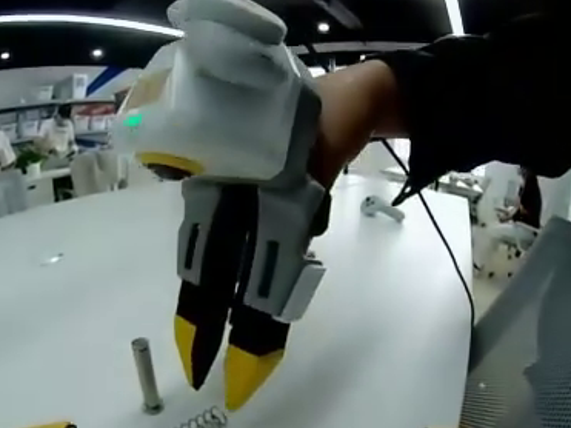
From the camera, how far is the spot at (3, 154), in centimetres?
168.8 centimetres
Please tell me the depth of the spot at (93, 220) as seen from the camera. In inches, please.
27.5 inches
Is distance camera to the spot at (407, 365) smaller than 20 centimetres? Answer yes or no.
no
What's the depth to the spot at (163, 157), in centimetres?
11.3 centimetres
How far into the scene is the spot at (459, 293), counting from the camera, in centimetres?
41.2 centimetres
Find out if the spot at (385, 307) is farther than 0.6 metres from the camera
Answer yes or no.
no
